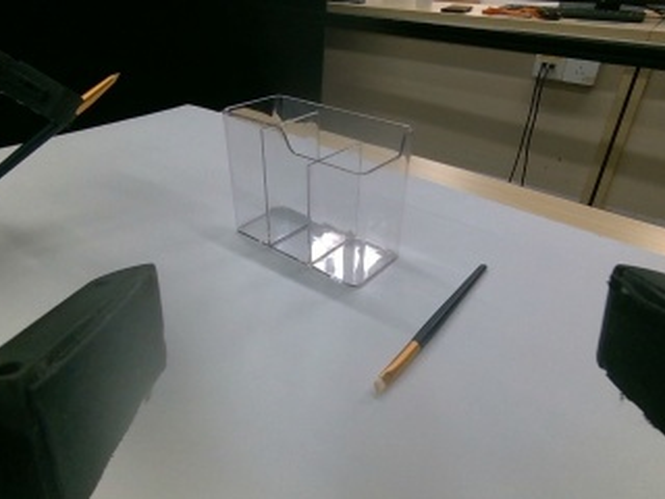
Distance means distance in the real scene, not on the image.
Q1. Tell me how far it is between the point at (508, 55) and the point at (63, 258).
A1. approx. 1.403 m

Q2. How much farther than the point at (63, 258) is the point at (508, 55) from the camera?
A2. approx. 1.028 m

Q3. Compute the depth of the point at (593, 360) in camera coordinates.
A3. approx. 0.258 m

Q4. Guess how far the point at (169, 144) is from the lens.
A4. approx. 0.546 m

